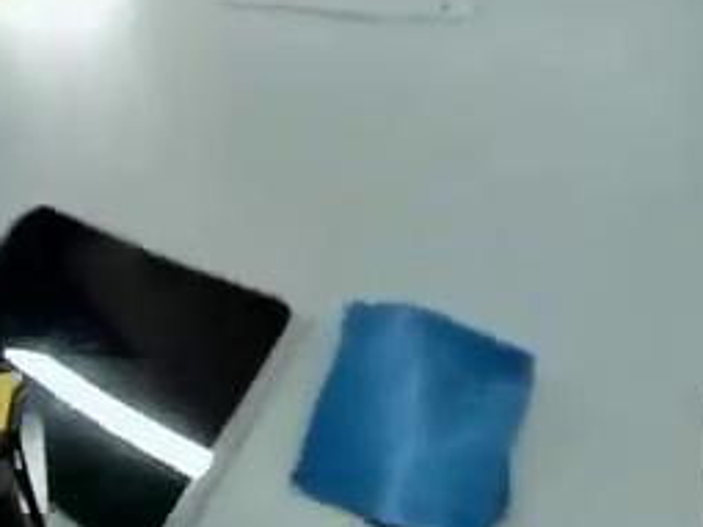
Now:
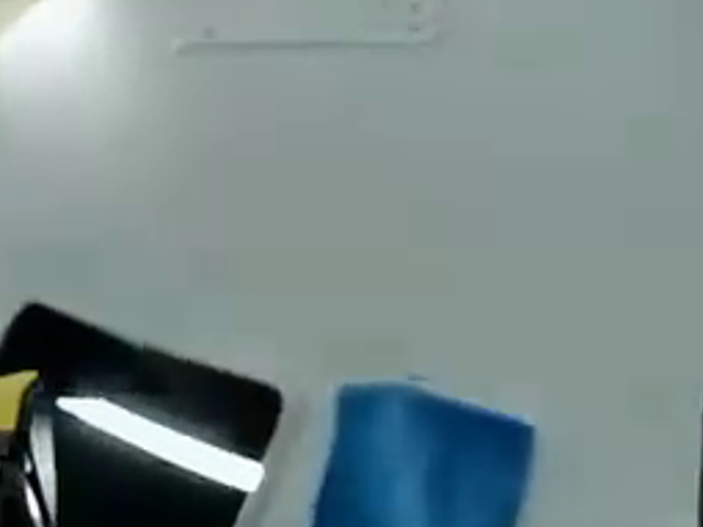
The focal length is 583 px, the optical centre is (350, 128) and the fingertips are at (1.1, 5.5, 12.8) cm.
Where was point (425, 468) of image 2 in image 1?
[425, 382]
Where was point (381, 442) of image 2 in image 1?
[384, 355]
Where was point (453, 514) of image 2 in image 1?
[449, 429]
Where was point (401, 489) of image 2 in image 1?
[398, 399]
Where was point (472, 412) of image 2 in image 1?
[477, 336]
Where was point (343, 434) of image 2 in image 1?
[346, 347]
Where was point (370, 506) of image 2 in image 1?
[367, 417]
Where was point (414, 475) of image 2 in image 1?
[414, 387]
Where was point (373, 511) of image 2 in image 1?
[369, 422]
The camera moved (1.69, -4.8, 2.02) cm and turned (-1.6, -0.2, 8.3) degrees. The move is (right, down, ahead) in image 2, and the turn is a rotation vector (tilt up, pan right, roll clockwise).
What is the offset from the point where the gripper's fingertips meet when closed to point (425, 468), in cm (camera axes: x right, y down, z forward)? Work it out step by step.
Match in image 1: (425, 382)
Lens distortion: too large to triangulate
Depth: about 22.0 cm
Right of the camera: about 3.3 cm
Down from the camera: about 14.7 cm
Offset = (right, down, depth) - fingertips = (3.3, 14.7, 22.0) - (1.1, 5.5, 12.8) = (2.2, 9.2, 9.2) cm
If I closed now, would that point be between the fingertips? no
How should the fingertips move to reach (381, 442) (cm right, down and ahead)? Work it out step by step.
Match in image 1: (384, 355)
Lens distortion: too large to triangulate
Depth: about 23.7 cm
Right of the camera: about 1.4 cm
Down from the camera: about 14.2 cm
Offset = (right, down, depth) - fingertips = (1.4, 14.2, 23.7) - (1.1, 5.5, 12.8) = (0.3, 8.7, 10.9) cm
If I closed now, would that point be between the fingertips? no
